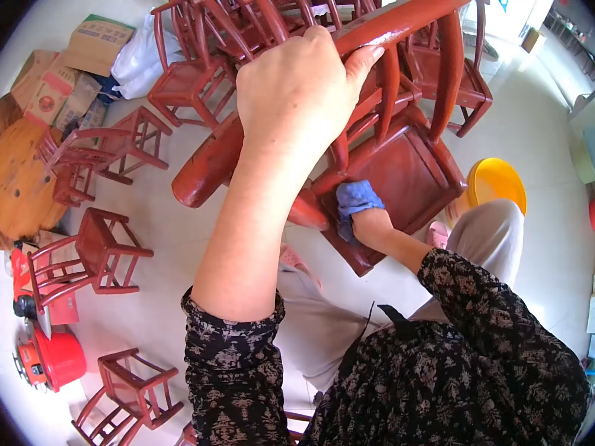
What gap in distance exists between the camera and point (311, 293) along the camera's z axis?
0.50 metres

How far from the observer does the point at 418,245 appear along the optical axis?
365 mm

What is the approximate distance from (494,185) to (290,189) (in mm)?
733

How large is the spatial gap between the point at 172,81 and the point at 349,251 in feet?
3.81

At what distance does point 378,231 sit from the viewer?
0.42 m

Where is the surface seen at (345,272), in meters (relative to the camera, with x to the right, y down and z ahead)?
(0.187, 0.190, 0.859)

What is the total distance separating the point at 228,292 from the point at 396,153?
48.2 centimetres

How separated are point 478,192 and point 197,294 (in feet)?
2.46

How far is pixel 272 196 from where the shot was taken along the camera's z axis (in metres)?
0.14

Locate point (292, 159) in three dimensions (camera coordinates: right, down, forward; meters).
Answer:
(-0.003, -0.038, 0.133)

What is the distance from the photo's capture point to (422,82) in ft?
1.89

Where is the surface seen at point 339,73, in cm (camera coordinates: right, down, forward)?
(2.6, -9.6, 12.3)

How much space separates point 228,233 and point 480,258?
462 millimetres

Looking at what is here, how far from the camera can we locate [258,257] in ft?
0.50

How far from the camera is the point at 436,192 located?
48.8 centimetres

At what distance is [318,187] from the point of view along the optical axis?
50.3cm

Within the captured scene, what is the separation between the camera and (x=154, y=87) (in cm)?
83.4
